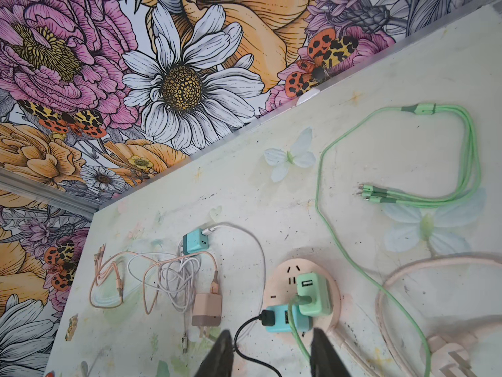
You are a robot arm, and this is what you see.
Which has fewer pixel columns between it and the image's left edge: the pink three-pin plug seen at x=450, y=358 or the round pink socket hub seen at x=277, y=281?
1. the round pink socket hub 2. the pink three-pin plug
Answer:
1. the round pink socket hub
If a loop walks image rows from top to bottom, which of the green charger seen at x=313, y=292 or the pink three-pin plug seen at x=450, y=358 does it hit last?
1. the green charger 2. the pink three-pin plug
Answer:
2. the pink three-pin plug
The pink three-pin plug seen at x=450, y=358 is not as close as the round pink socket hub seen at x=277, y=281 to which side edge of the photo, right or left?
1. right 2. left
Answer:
2. left
